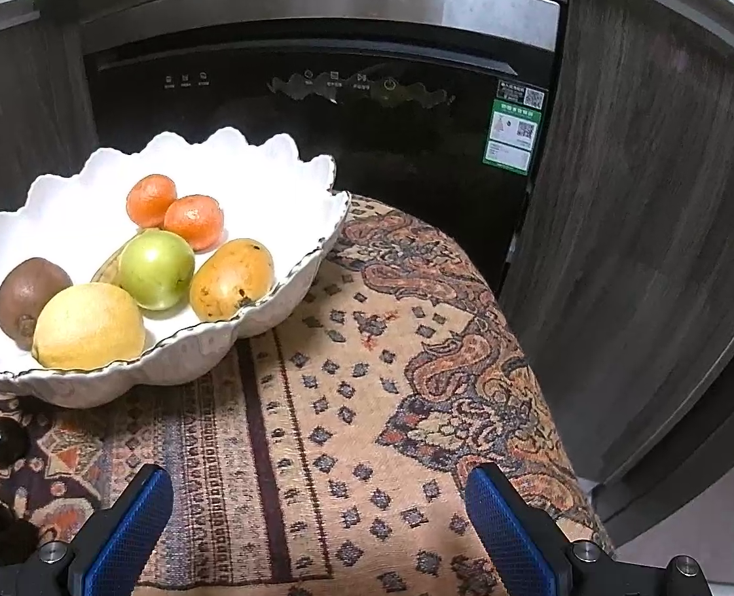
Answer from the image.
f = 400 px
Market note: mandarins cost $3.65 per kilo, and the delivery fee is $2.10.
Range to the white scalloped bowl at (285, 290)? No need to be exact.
17 cm

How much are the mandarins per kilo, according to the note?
$3.65 per kilo

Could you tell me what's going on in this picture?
A gripper is pointed at a bowl of assorted fruit resting on a patterned cloth, with a black appliance and dark cabinets behind it.

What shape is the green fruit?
It is round.

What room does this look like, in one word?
Kitchen

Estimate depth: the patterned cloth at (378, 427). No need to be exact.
19 cm

